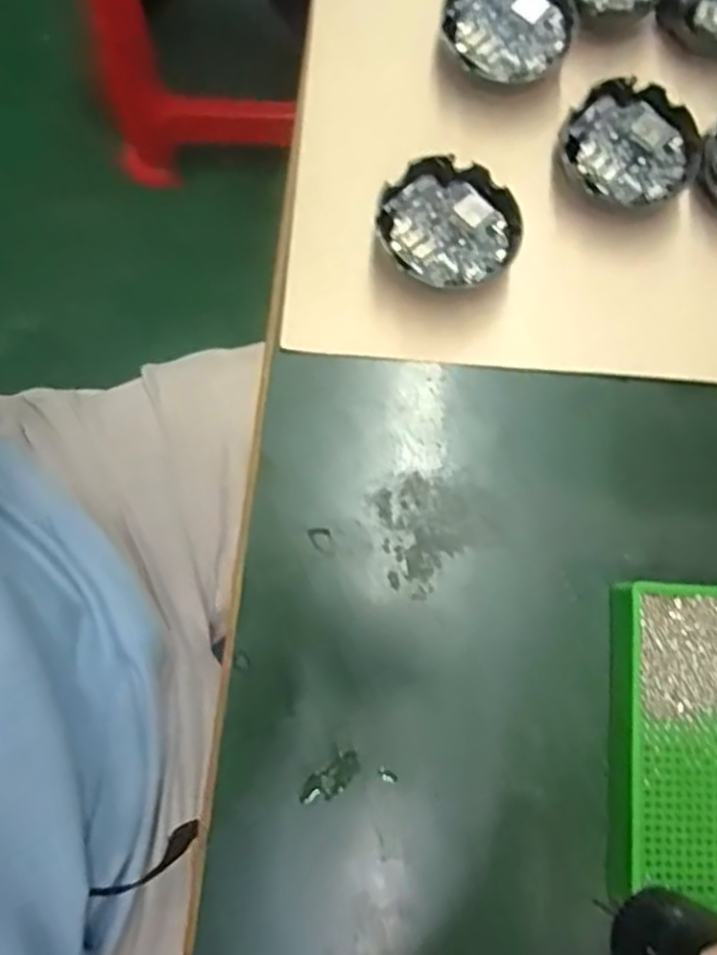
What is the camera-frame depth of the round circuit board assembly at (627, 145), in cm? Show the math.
Edge pixels: (556, 145), (700, 145)
Physical size across the view ~ 7.7 cm
Size in the image = 700 - 556 = 144 px
Focal length ~ 730 px
Depth = focal length * physical size / size in the image = 730 * 7.7 / 144 = 39.0 cm
